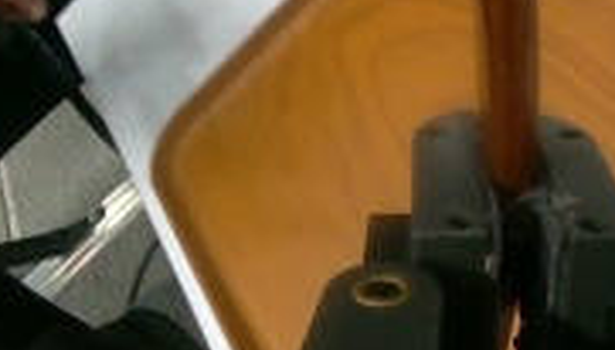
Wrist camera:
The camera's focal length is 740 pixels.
Which object has the greater depth, the spot at (174, 175) or the spot at (555, 144)?
the spot at (174, 175)

What depth would a depth sensor at the camera report for the spot at (130, 117)?
18.1 inches

What margin of depth does the spot at (8, 229) have over the spot at (355, 321)?
65.5 inches

What's the z-distance of the spot at (524, 73) from the camera?
3.1 inches

From this vantage point, how far off is the spot at (256, 219)?
13.8 inches

How far apart, point to point, are the spot at (8, 229) and the spot at (130, 117)?
54.7 inches

